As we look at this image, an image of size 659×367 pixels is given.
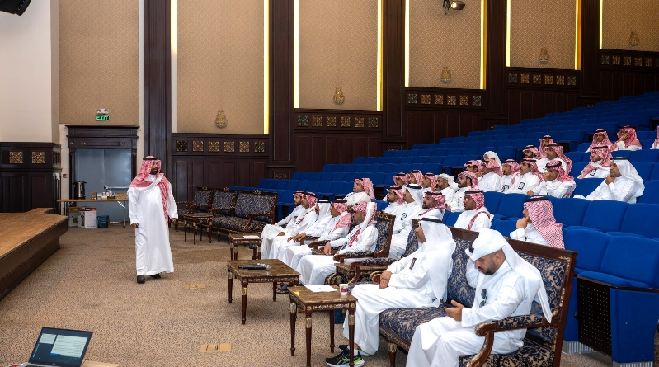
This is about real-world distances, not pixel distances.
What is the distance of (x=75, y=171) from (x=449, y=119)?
27.4 feet

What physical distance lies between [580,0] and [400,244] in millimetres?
11246

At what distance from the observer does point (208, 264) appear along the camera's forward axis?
23.1ft

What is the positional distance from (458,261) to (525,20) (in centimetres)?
1173

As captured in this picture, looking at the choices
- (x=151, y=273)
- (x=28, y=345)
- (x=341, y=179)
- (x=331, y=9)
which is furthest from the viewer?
(x=331, y=9)

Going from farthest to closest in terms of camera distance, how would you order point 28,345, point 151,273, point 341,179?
point 341,179
point 151,273
point 28,345

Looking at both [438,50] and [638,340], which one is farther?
[438,50]

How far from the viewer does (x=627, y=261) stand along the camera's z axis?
11.3ft

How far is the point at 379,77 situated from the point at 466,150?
12.8 ft

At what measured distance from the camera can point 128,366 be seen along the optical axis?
3.47 meters

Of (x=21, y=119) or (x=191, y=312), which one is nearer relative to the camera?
(x=191, y=312)

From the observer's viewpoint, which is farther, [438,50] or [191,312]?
[438,50]

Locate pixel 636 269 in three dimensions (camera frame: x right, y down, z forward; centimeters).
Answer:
(181, 50, 337)

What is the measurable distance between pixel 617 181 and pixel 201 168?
8.67 m

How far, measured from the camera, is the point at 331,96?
12.9 metres

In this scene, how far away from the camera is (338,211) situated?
593 centimetres

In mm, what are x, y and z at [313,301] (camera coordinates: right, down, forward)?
(-95, 715, 3475)

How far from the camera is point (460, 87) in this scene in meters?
13.6

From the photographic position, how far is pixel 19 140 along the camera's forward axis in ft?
35.9

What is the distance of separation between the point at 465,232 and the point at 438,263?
28 centimetres

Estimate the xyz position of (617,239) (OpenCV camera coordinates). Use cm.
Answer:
(179, 35, 357)

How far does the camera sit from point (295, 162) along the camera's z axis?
1276cm

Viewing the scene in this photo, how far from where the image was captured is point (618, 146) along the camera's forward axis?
7.55 meters
